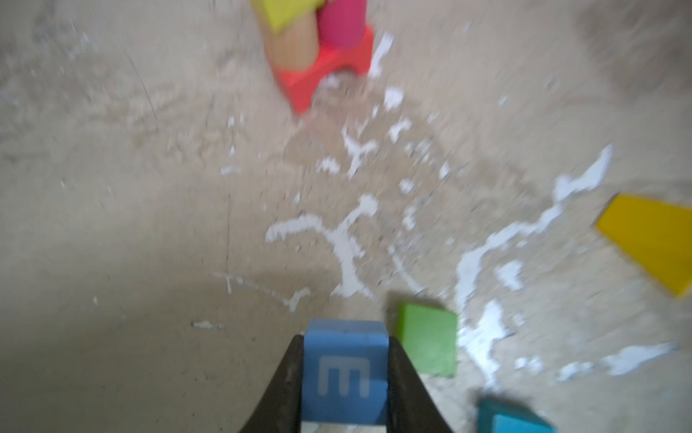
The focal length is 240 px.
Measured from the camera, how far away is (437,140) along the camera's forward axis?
0.162 m

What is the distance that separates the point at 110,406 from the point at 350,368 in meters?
0.149

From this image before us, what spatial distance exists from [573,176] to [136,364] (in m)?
0.285

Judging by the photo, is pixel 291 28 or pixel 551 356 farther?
pixel 551 356

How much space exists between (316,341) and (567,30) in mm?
258

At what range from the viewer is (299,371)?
7.9 centimetres

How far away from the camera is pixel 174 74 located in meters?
0.173

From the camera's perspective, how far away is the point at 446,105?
0.546 feet

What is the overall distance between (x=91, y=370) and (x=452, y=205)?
22.9 centimetres

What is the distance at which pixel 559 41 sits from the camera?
17.5cm

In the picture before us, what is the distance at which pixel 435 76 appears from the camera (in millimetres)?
171

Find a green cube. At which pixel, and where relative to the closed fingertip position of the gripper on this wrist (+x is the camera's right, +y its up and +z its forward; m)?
(429, 339), offset (0.044, -0.010, 0.031)

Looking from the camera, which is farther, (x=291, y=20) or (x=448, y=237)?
(x=448, y=237)

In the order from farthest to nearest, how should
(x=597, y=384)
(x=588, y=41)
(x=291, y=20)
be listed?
(x=588, y=41) → (x=597, y=384) → (x=291, y=20)

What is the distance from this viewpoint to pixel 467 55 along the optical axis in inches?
6.84

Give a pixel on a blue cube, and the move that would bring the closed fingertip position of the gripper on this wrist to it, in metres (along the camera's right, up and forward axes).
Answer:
(344, 390), offset (0.001, -0.005, -0.012)

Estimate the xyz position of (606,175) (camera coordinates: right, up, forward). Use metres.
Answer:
(0.169, 0.023, 0.156)

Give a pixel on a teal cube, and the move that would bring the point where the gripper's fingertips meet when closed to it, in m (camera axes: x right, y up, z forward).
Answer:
(513,419), offset (0.083, -0.042, 0.023)

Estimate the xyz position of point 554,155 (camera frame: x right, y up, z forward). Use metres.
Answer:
(0.138, 0.036, 0.159)

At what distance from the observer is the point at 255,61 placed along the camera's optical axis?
0.174m
